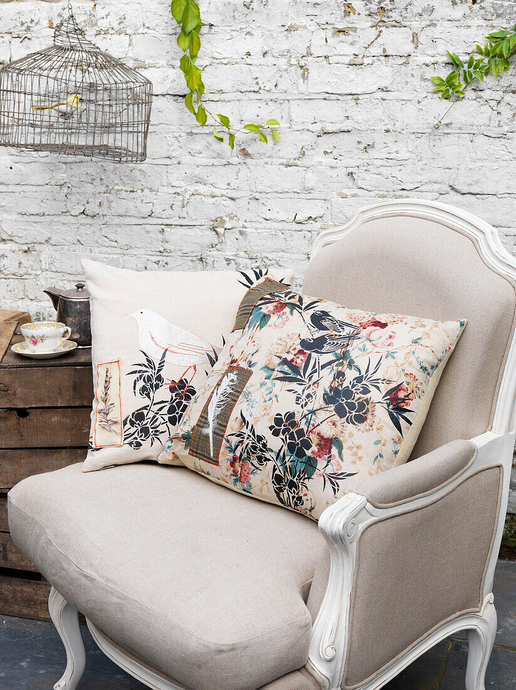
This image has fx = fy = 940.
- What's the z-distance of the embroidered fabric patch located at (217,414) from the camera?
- about 5.7 feet
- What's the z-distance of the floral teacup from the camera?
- about 6.8 feet
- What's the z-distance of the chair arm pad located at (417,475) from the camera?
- about 5.0 feet
